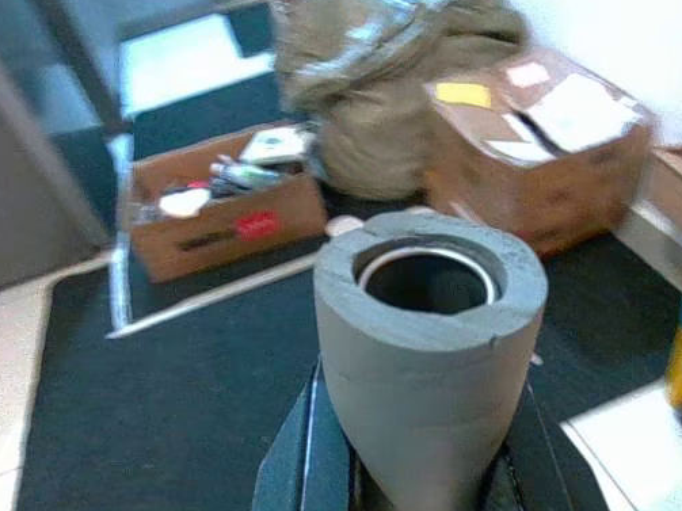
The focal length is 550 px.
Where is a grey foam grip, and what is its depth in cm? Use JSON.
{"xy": [425, 385], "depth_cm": 6.1}
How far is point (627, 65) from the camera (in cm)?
97.0
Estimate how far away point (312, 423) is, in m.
0.076
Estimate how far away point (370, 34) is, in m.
1.209
